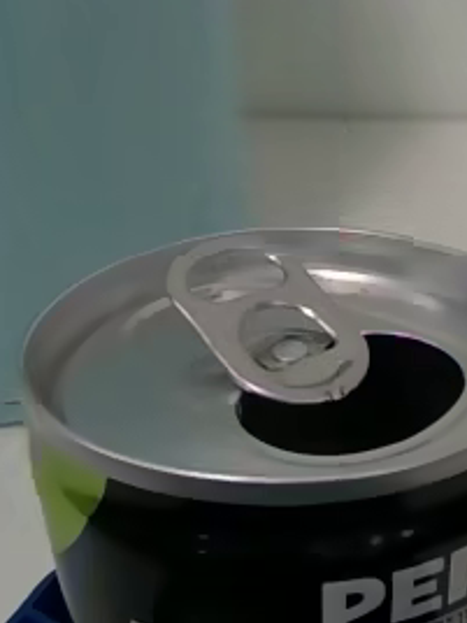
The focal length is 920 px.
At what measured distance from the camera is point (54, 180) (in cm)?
23.2

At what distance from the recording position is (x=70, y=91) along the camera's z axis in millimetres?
222

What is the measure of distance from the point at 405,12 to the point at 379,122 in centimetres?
5.2

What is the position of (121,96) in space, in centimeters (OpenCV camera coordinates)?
(-2.8, -5.4, 23.0)

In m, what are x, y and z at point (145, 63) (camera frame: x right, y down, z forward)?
(-0.022, -0.063, 0.230)

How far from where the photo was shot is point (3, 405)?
0.884 feet

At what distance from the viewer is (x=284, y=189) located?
0.373 meters

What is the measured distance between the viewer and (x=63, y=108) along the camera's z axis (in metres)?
0.223

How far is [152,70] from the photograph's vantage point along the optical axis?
0.233 metres

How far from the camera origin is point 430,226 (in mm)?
340

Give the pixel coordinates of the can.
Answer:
(303, 535)

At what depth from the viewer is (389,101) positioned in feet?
1.346
